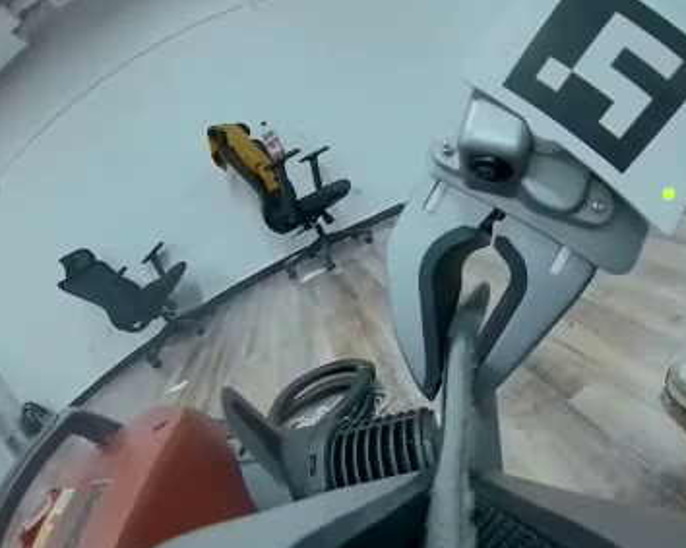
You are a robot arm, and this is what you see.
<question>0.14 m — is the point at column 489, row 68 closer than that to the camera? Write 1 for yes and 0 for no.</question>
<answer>1</answer>
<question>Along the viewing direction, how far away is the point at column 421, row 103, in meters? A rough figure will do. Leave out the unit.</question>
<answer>2.5</answer>
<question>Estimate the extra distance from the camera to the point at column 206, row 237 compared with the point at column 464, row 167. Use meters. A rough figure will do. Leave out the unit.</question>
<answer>2.4</answer>
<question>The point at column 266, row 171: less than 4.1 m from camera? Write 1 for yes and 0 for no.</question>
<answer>1</answer>
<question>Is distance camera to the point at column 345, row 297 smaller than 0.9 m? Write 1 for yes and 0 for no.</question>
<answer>0</answer>
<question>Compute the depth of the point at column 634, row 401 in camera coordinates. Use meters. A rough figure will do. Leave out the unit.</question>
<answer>0.3</answer>
